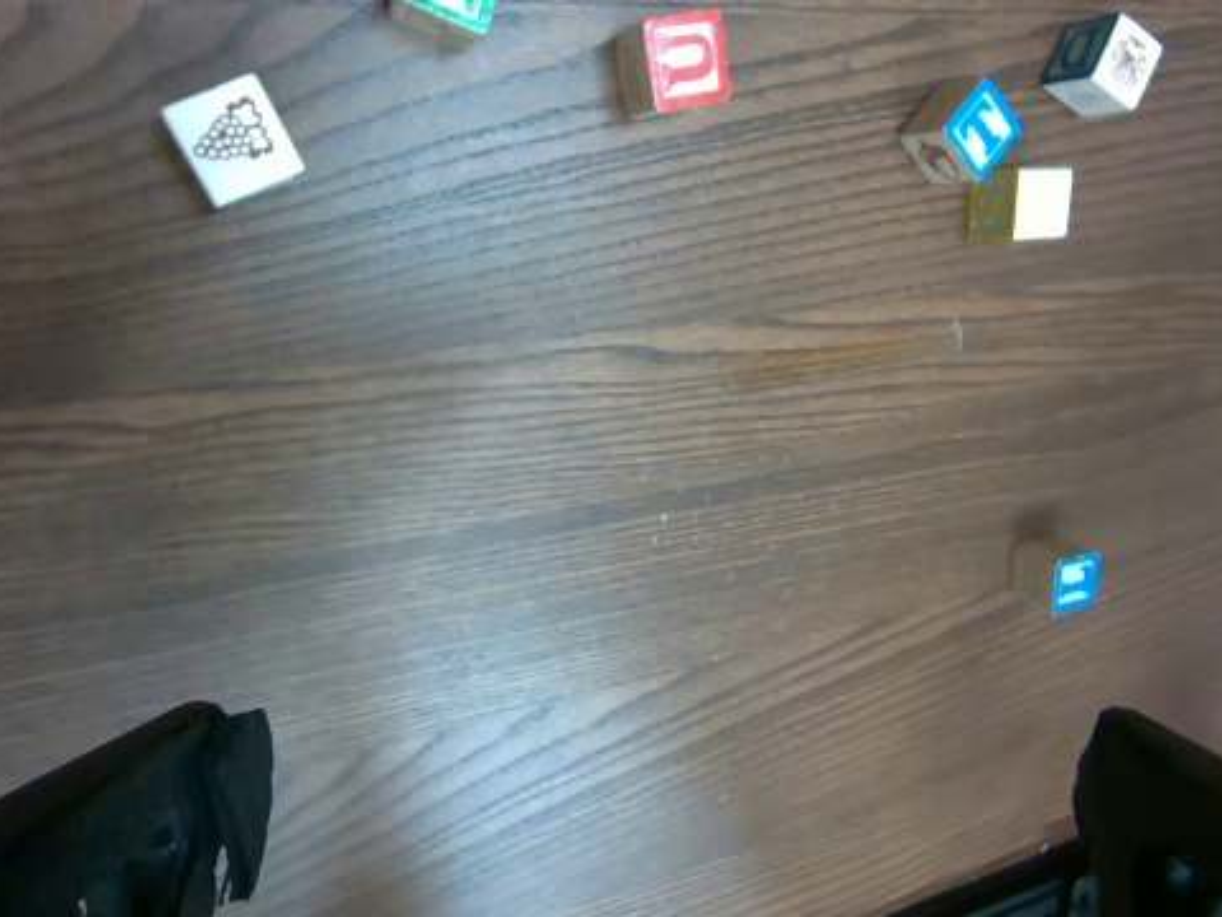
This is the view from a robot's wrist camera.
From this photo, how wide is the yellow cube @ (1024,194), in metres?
0.030 metres.

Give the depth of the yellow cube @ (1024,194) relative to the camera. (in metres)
0.357 metres.

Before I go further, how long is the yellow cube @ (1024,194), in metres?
0.043 metres.

